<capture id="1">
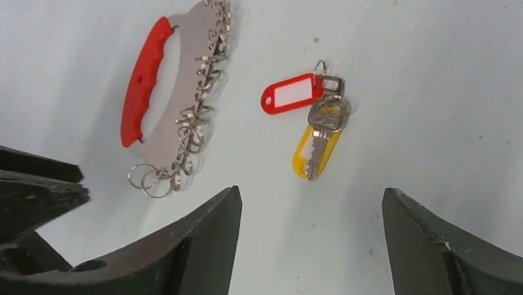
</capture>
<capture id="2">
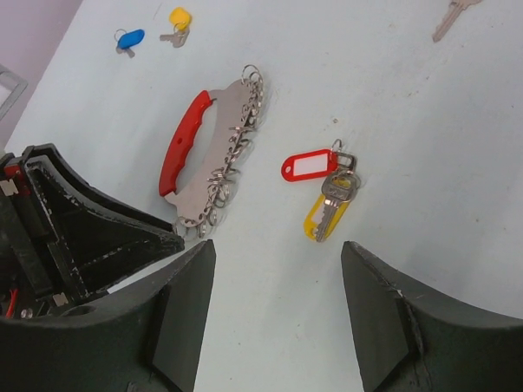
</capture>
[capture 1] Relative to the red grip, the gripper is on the right.
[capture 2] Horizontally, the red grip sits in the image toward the left.
